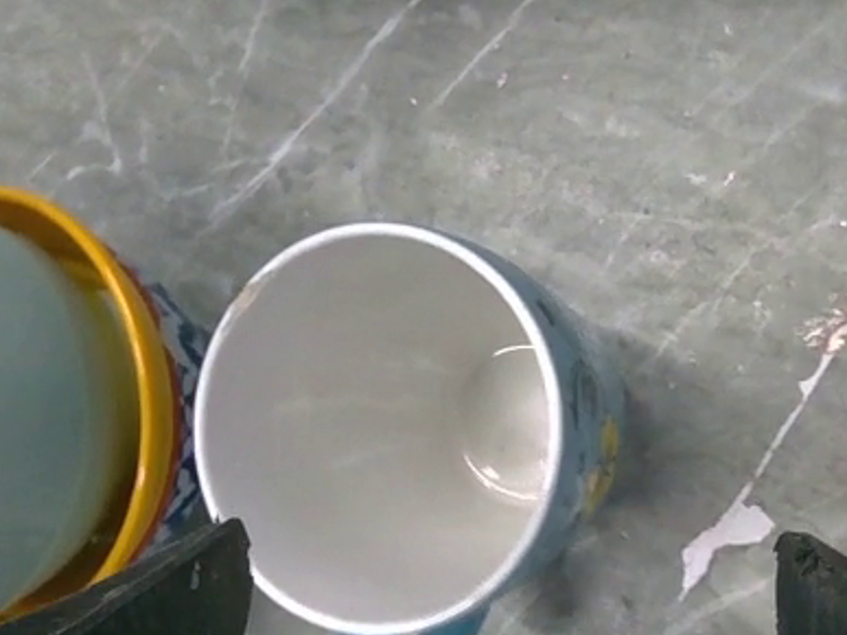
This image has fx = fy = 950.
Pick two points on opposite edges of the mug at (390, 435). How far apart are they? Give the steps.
True size ~ 8.4 cm
Edges: (264, 594), (521, 272)
Size in the image = sqrt((521 - 264)**2 + (594 - 272)**2) = 412 px
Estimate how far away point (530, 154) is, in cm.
28.4
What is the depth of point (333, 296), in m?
0.209
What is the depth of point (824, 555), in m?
0.131
